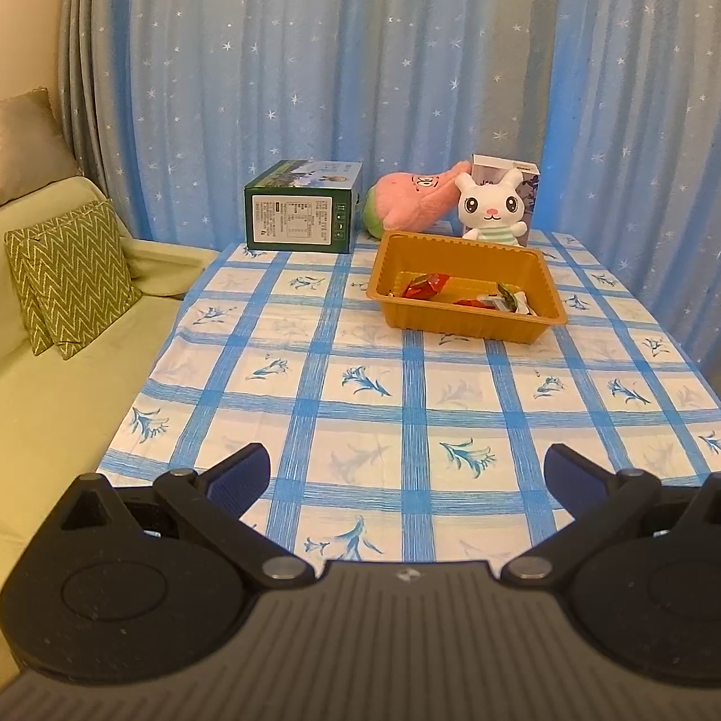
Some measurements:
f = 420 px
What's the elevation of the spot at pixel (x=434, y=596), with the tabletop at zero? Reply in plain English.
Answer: Relative to the tabletop, the height of the spot at pixel (x=434, y=596) is 0.28 m.
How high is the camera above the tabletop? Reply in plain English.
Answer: The camera is 0.34 m above the tabletop.
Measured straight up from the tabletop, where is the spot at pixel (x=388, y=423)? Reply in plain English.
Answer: The spot at pixel (x=388, y=423) is 0.00 m above the tabletop.
